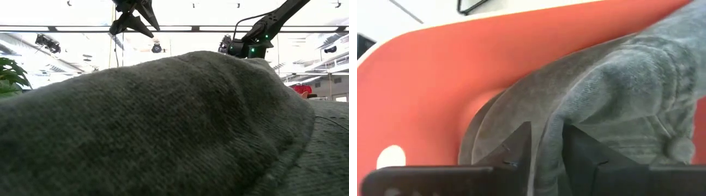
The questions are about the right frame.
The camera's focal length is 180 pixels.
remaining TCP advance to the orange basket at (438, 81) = 3.7 cm.
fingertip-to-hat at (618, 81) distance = 4.9 cm.
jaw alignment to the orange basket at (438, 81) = Left by 8.1 cm; up by 2.0 cm.
